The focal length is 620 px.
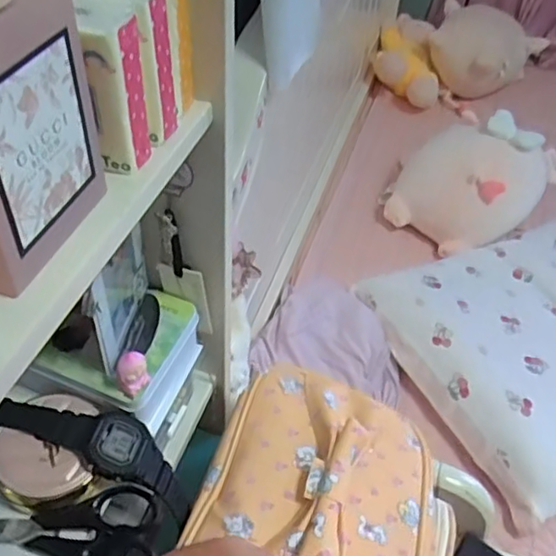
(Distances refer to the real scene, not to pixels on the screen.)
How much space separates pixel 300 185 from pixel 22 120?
3.310 ft

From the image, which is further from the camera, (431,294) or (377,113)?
(377,113)

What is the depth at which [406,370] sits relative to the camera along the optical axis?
0.995 meters

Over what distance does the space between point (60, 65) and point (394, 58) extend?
1.374m

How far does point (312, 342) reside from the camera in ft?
3.189

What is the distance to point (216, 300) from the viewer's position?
0.463 meters

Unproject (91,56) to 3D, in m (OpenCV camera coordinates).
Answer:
(-0.076, -0.091, 0.245)

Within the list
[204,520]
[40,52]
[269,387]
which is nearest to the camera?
[40,52]

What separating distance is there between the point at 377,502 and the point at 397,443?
0.188 feet

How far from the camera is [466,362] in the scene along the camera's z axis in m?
0.951

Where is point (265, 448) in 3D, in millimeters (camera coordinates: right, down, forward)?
(-10, 124, 456)

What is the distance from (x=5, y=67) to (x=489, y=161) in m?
1.061

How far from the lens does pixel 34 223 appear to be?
231 millimetres

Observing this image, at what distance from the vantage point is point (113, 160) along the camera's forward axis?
0.938 feet

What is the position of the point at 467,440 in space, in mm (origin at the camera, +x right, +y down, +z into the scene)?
(270, 231, 918)

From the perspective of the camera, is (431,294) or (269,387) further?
(431,294)

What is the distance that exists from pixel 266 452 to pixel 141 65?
0.292 meters

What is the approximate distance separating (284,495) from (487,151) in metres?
0.893

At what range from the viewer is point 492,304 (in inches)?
41.33

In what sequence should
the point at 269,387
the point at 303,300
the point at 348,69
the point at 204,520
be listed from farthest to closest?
the point at 348,69
the point at 303,300
the point at 269,387
the point at 204,520

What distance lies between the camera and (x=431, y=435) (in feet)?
3.145

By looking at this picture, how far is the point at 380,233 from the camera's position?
1.235 meters

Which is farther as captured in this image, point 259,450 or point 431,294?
point 431,294
